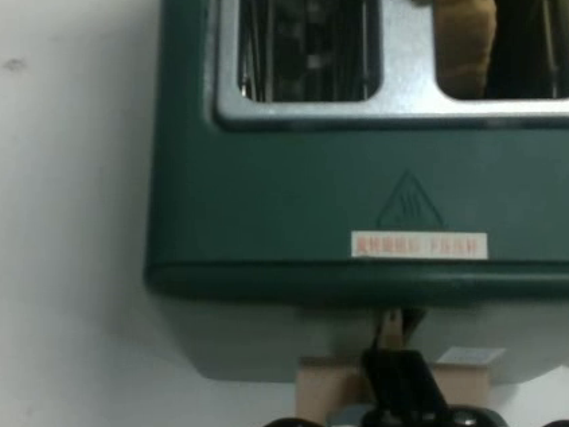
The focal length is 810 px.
Question: Now find how far the surface at 351,294 is from the surface at 211,213. Answer in m.
Answer: 0.037 metres

Question: Now find how far the surface at 342,299 is from the surface at 544,103. Answer in m.
Answer: 0.065 metres

Question: Now find how far the surface at 326,22 is from the surface at 312,268. Answer in m.
Answer: 0.146 metres

Question: Distance of the surface at 544,103 from the lens? Answer in m.
Answer: 0.192 metres

